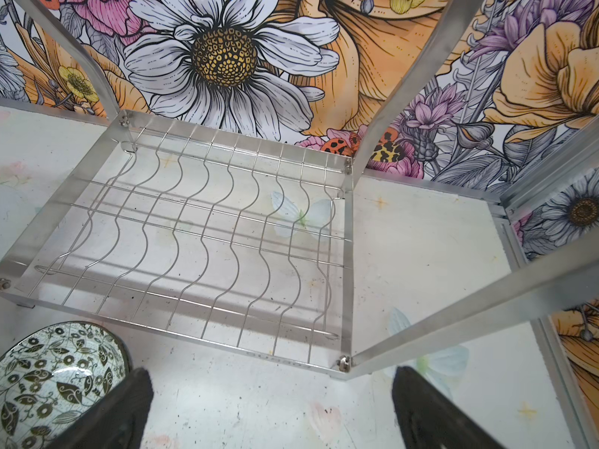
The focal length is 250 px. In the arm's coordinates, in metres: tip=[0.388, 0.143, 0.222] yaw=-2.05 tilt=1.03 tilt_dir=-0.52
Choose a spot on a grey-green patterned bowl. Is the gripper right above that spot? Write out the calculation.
Grey-green patterned bowl: at (51, 378)
Spot straight below the gripper: (254, 397)
Offset right in the picture: about -0.201 m
Offset up in the picture: about 0.015 m
Picture right, in the arm's axes = (cos(yaw), sin(yaw)) = (cos(-2.05), sin(-2.05)) = (-0.461, -0.887)
Picture up, in the arm's axes = (-sin(yaw), cos(yaw)) = (0.887, -0.461)
Move = offset right * picture right + offset up * picture up = -0.201 * (-0.461, -0.887) + 0.015 * (0.887, -0.461) = (0.106, 0.171) m
Target = tip + move = (0.388, 0.143) + (0.106, 0.171) = (0.494, 0.314) m
Length of the move = sqrt(0.106^2 + 0.171^2) = 0.201 m
Lined up (within 0.02 m)? 0.201 >= 0.02, so no
